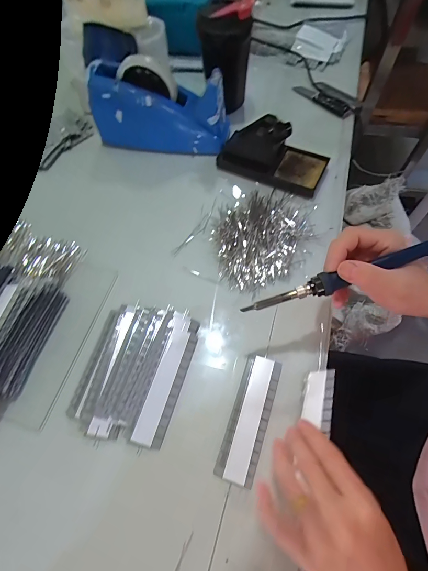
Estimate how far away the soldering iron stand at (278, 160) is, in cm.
46.2
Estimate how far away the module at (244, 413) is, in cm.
33.3
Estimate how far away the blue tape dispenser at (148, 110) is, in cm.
48.7
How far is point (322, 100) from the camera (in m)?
0.550
